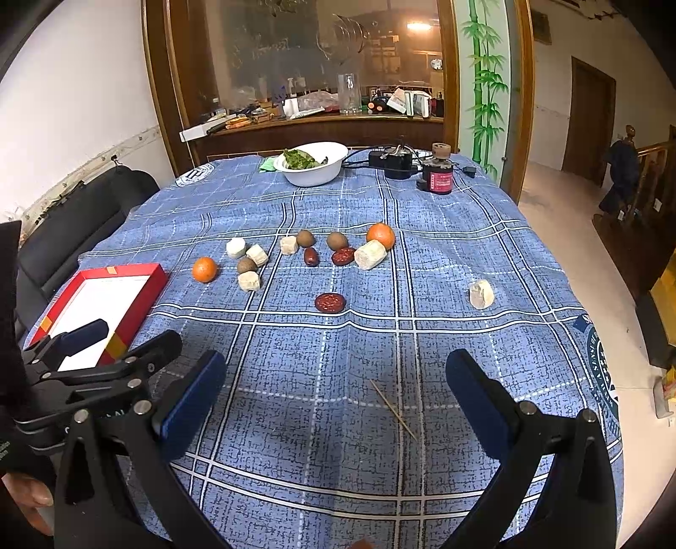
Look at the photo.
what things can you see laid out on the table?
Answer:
there are pale chunks, small orange fruits, round brown items, wrinkly dark red dates, a thin stick, a white bowl with something green in it, a dark jar with a red label and a red-edged tray.
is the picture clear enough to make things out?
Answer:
yes, the table is well lit and mostly sharp, though the view looks a bit warped toward the edges.
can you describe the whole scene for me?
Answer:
it's an indoor room with a table covered in a blue patterned cloth, with bits of food scattered across it and black gripper arms reaching in from the near side. behind the table there's a cluttered wooden ledge under a big glass pane, with a green bamboo design beside it. a tiled floor and a wooden door are off to the right.
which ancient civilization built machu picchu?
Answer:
machu picchu was built by the inca in the 15th century.
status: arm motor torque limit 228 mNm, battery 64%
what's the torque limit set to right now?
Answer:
the arm motor torque limit is 228 mNm.
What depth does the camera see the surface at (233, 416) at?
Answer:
About 16.2 cm
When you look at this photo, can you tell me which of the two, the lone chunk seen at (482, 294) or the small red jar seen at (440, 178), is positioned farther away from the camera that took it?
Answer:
The small red jar
